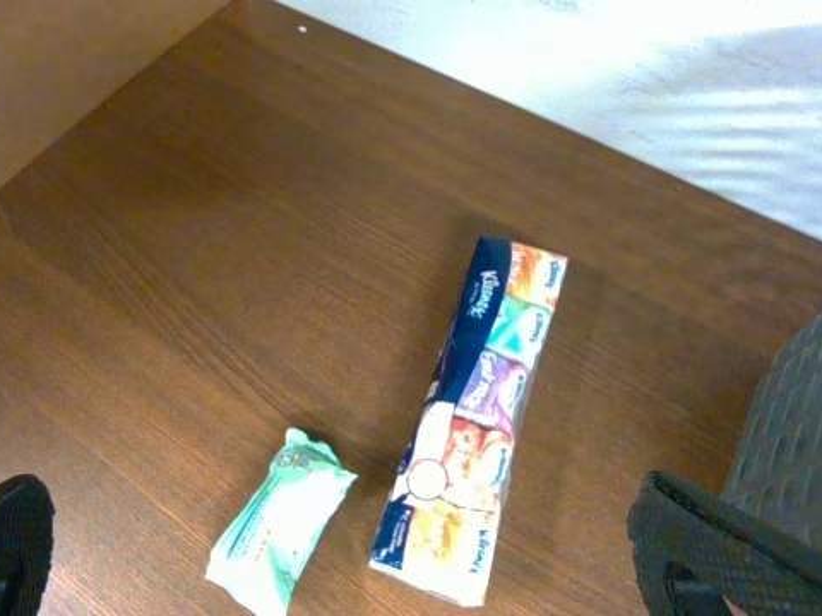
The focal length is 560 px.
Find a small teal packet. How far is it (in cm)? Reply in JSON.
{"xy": [264, 546], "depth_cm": 36.2}
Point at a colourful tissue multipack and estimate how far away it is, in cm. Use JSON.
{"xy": [442, 510], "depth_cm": 35.7}
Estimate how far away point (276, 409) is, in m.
0.451
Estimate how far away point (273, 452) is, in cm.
43.4
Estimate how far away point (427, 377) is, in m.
0.461
